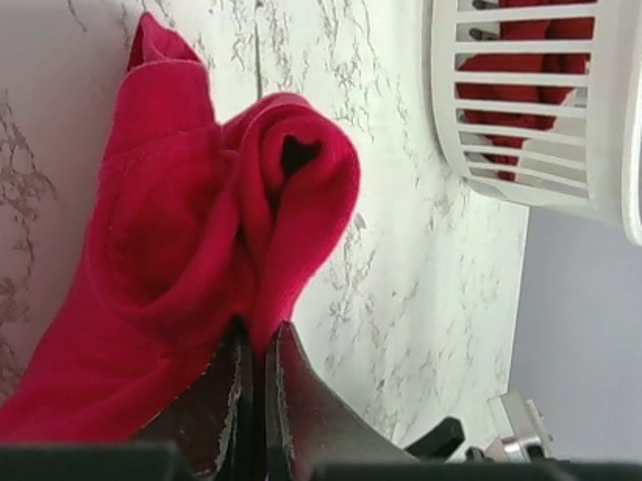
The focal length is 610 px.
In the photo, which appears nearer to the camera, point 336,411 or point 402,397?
point 336,411

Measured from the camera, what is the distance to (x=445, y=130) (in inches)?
20.33

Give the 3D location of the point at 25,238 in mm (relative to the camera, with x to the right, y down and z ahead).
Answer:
(-123, -1, 245)

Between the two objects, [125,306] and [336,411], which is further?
[125,306]

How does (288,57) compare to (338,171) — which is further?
(288,57)

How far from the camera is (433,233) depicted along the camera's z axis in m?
0.57

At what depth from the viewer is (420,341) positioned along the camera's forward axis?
1.958 ft

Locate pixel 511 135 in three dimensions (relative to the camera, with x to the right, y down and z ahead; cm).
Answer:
(14.4, -8.0, 48.2)

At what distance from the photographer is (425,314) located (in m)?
0.59

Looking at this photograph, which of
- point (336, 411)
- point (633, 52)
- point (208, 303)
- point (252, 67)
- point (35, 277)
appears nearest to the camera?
point (336, 411)

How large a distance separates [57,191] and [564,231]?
715mm

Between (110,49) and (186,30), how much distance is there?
0.05m

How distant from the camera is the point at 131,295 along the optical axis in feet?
0.47

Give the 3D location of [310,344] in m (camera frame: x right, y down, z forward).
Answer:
(-0.008, 0.074, 0.436)

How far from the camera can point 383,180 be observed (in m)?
0.48

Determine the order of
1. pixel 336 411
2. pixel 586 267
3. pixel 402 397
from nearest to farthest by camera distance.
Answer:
1. pixel 336 411
2. pixel 402 397
3. pixel 586 267

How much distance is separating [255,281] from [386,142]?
35.0 centimetres

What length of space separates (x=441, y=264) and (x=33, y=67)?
1.450ft

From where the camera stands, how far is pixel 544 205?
544 millimetres

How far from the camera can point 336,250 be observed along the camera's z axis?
1.459 feet

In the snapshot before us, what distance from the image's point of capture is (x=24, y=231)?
0.801 ft

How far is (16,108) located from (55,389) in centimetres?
13.1

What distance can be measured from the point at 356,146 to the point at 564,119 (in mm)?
155
